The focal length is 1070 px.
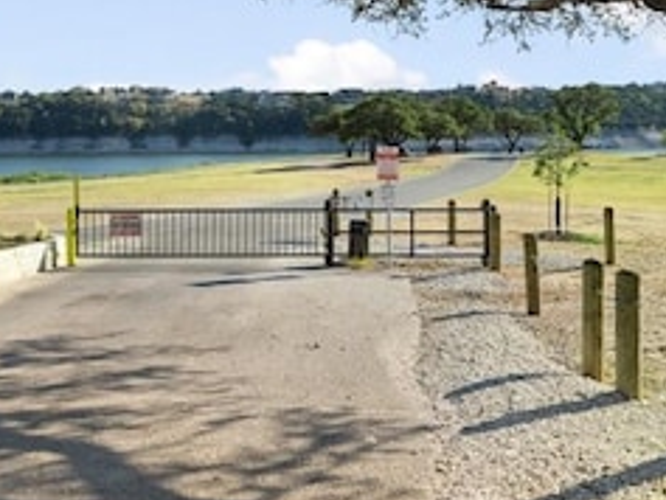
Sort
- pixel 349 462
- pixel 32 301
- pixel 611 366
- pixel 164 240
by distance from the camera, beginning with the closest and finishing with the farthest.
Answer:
pixel 349 462 → pixel 611 366 → pixel 32 301 → pixel 164 240

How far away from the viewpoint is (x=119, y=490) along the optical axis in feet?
21.5

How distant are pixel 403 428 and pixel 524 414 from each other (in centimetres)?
118

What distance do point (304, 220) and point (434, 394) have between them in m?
22.7

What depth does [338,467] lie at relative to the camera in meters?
7.22

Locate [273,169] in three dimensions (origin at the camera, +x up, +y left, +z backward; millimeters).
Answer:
(5945, 4428, -78779)

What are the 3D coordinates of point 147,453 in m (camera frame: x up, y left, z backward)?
(-1.38, 1.28, -7.38)

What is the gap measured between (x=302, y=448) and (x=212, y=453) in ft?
2.10

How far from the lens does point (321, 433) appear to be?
8.07 meters

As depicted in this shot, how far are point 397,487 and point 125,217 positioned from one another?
19887mm

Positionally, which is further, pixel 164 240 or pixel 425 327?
pixel 164 240

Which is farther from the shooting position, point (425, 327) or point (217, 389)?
point (425, 327)

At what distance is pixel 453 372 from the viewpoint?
10.7 m

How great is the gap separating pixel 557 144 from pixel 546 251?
682cm

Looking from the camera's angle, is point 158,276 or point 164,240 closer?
point 158,276

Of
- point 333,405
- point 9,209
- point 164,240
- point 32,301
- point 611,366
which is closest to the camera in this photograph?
point 333,405

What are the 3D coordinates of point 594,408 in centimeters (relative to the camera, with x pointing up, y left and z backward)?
(-130, -216, -936)

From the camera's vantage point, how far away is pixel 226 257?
22073 mm

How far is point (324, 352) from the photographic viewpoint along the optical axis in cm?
1144

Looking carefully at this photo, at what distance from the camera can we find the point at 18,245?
60.5ft

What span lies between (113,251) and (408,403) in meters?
15.4

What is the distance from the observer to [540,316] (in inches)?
573

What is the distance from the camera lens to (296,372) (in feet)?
34.0
